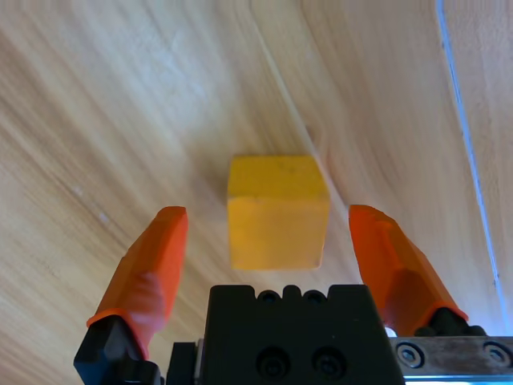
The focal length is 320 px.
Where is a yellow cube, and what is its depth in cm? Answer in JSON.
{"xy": [278, 196], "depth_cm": 12.2}
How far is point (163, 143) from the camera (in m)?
0.15
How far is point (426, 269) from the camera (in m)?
0.10
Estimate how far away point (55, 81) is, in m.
0.14
